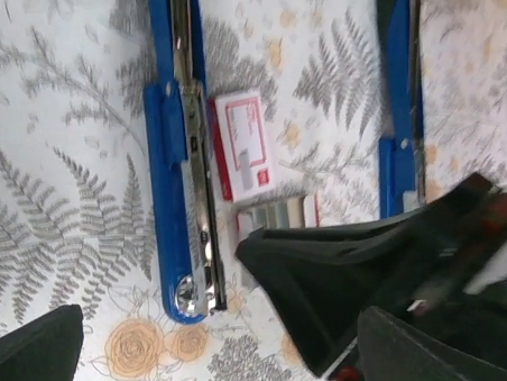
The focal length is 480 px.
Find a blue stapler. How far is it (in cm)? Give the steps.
Location: (174, 97)
Edge pixels: (148, 153), (212, 147)
Span in the image = sqrt((212 - 148)^2 + (153 - 147)^2) = 64 px
Physical span: about 3.8 cm
Depth = focal length * physical span / span in the image = 480 * 3.8 / 64 = 28.5 cm
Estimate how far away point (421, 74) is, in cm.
39.8
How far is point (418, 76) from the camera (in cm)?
39.8
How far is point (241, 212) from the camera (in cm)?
33.9
